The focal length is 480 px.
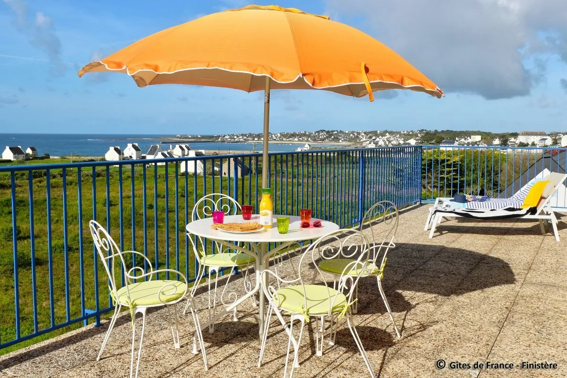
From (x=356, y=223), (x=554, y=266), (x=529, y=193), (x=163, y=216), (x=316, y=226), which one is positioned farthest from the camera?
(x=163, y=216)

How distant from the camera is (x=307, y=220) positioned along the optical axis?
11.1ft

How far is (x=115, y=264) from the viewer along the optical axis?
8.05 meters

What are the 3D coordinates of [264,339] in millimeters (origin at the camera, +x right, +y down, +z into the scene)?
(-113, 890, 2820)

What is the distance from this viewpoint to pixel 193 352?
3.07m

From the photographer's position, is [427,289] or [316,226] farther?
[427,289]

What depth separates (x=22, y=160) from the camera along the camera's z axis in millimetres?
79875

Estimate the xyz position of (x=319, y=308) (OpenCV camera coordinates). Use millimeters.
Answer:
(199, 657, 2625)

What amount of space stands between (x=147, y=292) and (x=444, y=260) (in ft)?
12.6

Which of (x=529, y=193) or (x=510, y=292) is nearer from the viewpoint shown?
(x=510, y=292)

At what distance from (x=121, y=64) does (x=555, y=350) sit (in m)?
3.29

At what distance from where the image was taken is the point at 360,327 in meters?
3.56

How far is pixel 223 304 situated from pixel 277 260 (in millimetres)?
1625

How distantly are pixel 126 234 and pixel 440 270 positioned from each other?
1321 cm

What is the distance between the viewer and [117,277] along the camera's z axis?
7.30 metres

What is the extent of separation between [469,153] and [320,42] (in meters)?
14.0

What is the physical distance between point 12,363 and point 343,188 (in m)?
5.13

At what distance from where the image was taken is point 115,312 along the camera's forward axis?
2.93 m

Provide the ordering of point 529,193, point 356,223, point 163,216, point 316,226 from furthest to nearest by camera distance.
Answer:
point 163,216 > point 356,223 > point 529,193 > point 316,226

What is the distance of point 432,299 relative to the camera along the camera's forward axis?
420cm

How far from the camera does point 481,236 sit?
7.04m

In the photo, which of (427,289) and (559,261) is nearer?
(427,289)

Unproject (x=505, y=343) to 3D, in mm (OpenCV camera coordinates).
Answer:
(1516, 1054, 3258)
